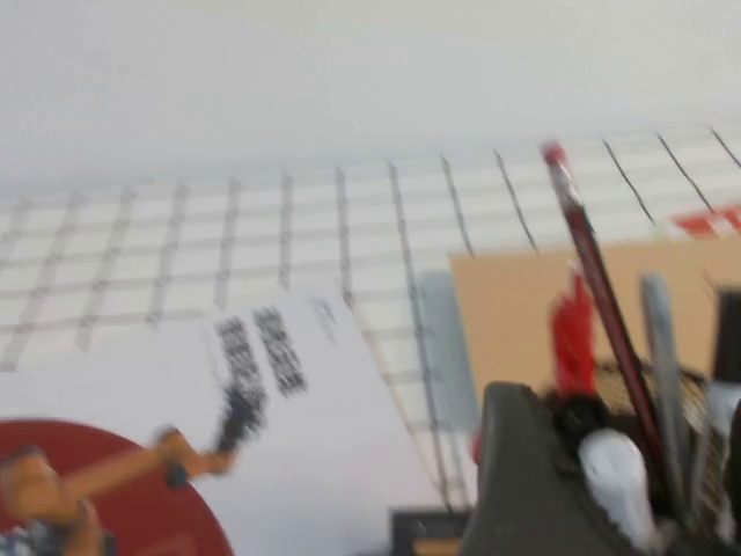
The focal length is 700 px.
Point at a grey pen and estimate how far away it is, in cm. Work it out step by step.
Location: (654, 292)
Endpoints: (652, 273), (687, 523)
Apparent size = sqrt((687 - 652)**2 + (523 - 273)**2) = 252 px
Physical size ~ 8.4 cm
Distance from the camera = focal length * physical size / apparent size = 700 * 8.4 / 252 = 23.3 cm
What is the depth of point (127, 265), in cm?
54.3
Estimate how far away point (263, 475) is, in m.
0.389
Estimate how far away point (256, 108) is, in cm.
58.1
